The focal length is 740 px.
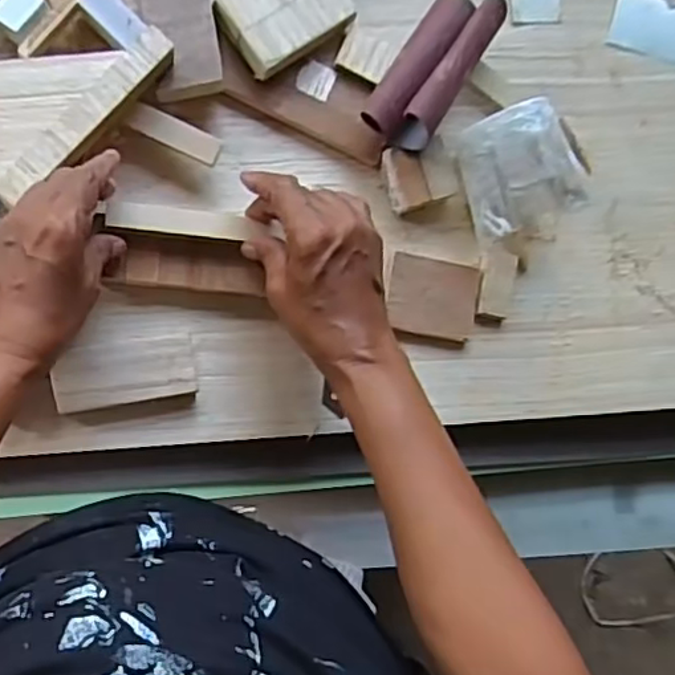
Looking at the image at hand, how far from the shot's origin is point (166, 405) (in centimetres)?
47.4

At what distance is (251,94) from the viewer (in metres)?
0.502

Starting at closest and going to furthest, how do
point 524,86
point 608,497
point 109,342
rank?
point 109,342, point 524,86, point 608,497

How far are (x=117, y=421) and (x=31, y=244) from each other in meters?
0.134

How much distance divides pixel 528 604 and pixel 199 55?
14.51 inches

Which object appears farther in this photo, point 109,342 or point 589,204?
point 589,204

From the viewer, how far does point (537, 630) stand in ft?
1.194

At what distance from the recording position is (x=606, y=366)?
566 mm

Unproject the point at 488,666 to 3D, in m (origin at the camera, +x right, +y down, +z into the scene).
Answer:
(0.072, 0.162, 0.359)

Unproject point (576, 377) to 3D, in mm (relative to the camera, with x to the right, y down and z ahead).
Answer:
(163, 33, 561)

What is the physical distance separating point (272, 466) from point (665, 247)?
12.62 inches

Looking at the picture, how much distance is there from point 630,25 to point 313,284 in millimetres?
329

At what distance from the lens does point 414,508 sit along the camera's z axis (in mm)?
398

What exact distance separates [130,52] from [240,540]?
0.954ft

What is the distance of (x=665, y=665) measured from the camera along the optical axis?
148.0cm

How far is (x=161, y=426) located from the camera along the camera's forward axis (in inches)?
18.71

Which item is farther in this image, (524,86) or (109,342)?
(524,86)

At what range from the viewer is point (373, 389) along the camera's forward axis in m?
0.413

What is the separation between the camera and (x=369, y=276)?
43.1 centimetres

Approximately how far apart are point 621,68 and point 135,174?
1.146 feet

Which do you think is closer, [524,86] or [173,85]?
[173,85]

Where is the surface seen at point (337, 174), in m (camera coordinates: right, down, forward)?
(-0.005, -0.103, 0.517)

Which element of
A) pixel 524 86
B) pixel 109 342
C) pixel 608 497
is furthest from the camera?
pixel 608 497
